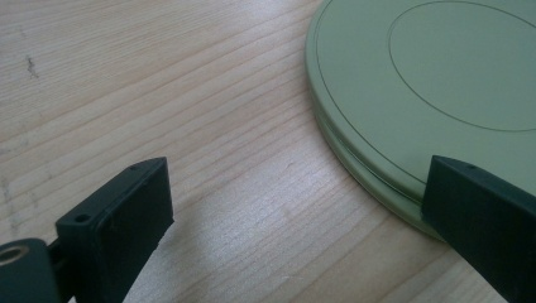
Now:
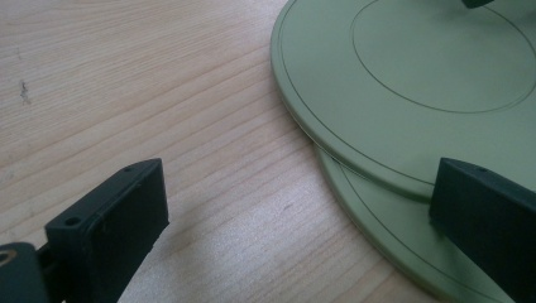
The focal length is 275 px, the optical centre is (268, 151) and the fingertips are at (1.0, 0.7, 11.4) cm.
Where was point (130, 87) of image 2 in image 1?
[136, 61]
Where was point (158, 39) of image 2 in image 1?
[160, 17]
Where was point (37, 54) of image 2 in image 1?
[39, 32]
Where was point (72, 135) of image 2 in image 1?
[83, 105]
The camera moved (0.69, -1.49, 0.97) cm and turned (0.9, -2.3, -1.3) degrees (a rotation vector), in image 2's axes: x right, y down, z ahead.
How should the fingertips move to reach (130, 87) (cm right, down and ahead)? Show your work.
Same point in image 1: (136, 61)
Lens distortion: small
Without the rotation = (136, 61) rotated by (-0.9, 2.3, 1.3) degrees = (152, 65)
Parallax in x = 152 - 130 = 22 px
Pixels from centre = 152 - 268 = -116 px
Depth = (focal length * move right - pixels from centre * move ahead) / parallax = (275 * 0.69 - (-116) * 0.97) / 22 = (189.75 - (-112.52)) / 22 = 302.27 / 22 = 13.7 cm
Right of the camera = (x - centre x) * depth / focal length = (130 - 268) * 13.7 / 275 = -6.9 cm
Down from the camera = (y - centre y) * depth / focal length = (87 - 151) * 13.7 / 275 = -3.2 cm
Offset = (right, down, depth) - fingertips = (-6.9, -3.2, 13.7) - (1.0, 0.7, 11.4) = (-7.9, -3.9, 2.3) cm
Would closing now pinch that exact spot? no
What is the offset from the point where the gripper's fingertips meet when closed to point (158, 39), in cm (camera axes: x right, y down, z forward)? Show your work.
Same point in image 1: (160, 17)
Lens distortion: small
Without the rotation = (160, 17) rotated by (-0.9, 2.3, 1.3) degrees = (176, 22)
Parallax in x = 176 - 158 = 18 px
Pixels from centre = 176 - 268 = -92 px
Depth = (focal length * move right - pixels from centre * move ahead) / parallax = (275 * 0.69 - (-92) * 0.97) / 18 = (189.75 - (-89.24)) / 18 = 278.99 / 18 = 15.5 cm
Right of the camera = (x - centre x) * depth / focal length = (158 - 268) * 15.5 / 275 = -6.2 cm
Down from the camera = (y - centre y) * depth / focal length = (39 - 151) * 15.5 / 275 = -6.3 cm
Offset = (right, down, depth) - fingertips = (-6.2, -6.3, 15.5) - (1.0, 0.7, 11.4) = (-7.2, -7.0, 4.1) cm
Would closing now pinch that exact spot? no
